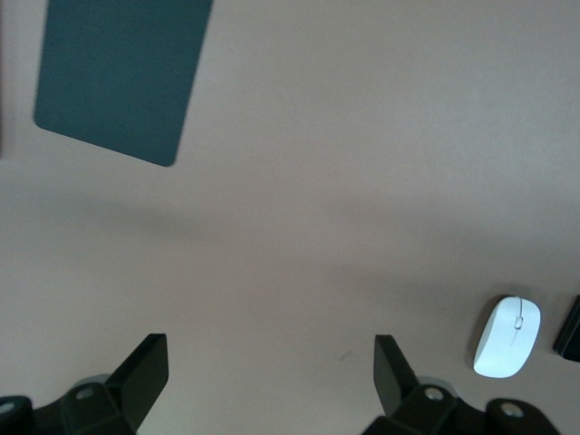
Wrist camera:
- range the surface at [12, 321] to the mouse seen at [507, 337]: 0.622 m
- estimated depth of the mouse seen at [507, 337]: 0.419 m
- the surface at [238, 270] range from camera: 0.429 m
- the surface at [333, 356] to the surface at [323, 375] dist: 0.032 m
